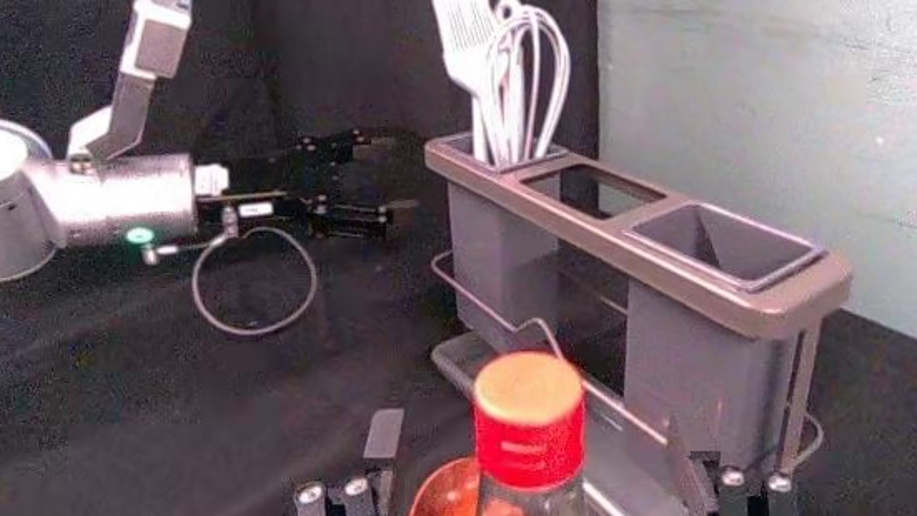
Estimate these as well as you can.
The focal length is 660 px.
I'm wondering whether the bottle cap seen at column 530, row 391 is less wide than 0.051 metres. yes
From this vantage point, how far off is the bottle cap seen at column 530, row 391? That's 0.170 metres.
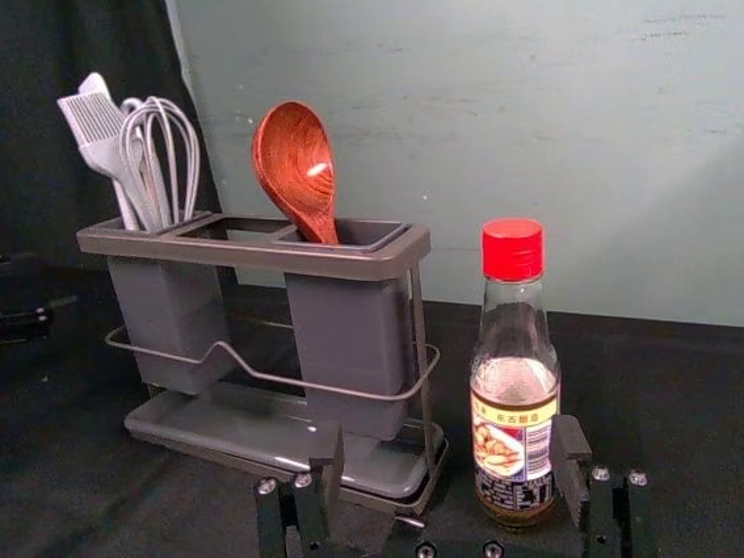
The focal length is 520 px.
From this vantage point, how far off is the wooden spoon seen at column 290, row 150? That's 0.297 metres.
